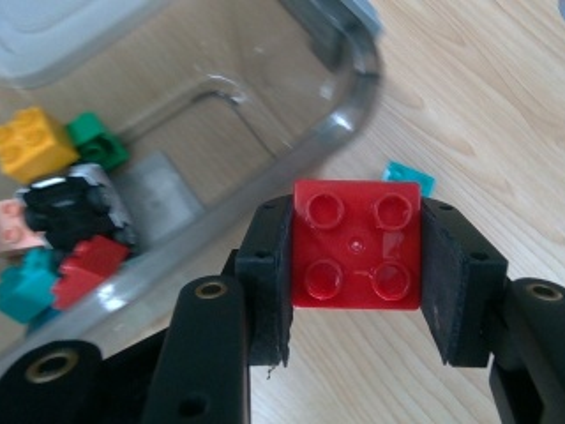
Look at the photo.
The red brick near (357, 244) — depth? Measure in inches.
I'd say 3.9 inches.

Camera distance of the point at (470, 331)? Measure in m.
Approximately 0.074 metres.

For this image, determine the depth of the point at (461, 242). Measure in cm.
Looks like 7.6 centimetres.

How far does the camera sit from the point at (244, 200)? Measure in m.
Roughly 0.130 metres from the viewpoint.

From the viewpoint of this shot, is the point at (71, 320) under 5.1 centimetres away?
nope

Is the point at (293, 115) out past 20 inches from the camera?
nope

